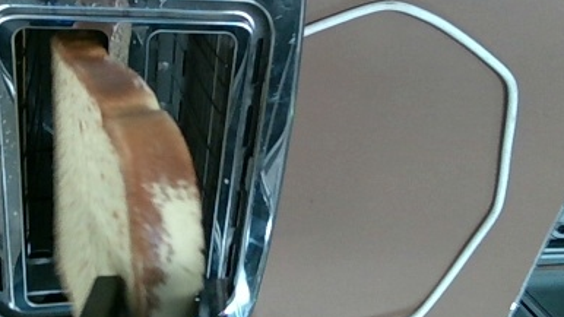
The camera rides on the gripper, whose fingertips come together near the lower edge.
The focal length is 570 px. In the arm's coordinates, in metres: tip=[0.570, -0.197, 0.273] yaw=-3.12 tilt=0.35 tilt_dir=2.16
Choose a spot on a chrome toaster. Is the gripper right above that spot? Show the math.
Chrome toaster: pixel (268, 2)
Where the gripper would land: (162, 311)
Gap right in the picture: about 0.060 m
Gap up in the picture: about 0.067 m
Picture right, in the arm's axes = (cos(yaw), sin(yaw)) = (cos(-3.12), sin(-3.12)) = (-1.000, -0.022)
Picture up, in the arm's axes = (-sin(yaw), cos(yaw)) = (0.022, -1.000)
Move = gap right * picture right + gap up * picture up = 0.060 * (-1.000, -0.022) + 0.067 * (0.022, -1.000) = (-0.059, -0.068) m
Target = tip + move = (0.570, -0.197) + (-0.059, -0.068) = (0.511, -0.265) m
Distance to move = sqrt((-0.059)^2 + (-0.068)^2) = 0.090 m
Lined up (within 0.02 m)? 0.090 >= 0.02, so no
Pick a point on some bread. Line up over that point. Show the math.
Bread: pixel (123, 190)
Where the gripper would land: (162, 311)
Gap right in the picture: about -0.007 m
Gap up in the picture: about 0.036 m
Picture right, in the arm's axes = (cos(yaw), sin(yaw)) = (cos(-3.12), sin(-3.12)) = (-1.000, -0.022)
Picture up, in the arm's axes = (-sin(yaw), cos(yaw)) = (0.022, -1.000)
Move = gap right * picture right + gap up * picture up = -0.007 * (-1.000, -0.022) + 0.036 * (0.022, -1.000) = (0.008, -0.036) m
Target = tip + move = (0.570, -0.197) + (0.008, -0.036) = (0.578, -0.233) m
Distance to move = sqrt(0.008^2 + (-0.036)^2) = 0.037 m
Lined up to begin with (within 0.02 m)? 0.037 >= 0.02, so no
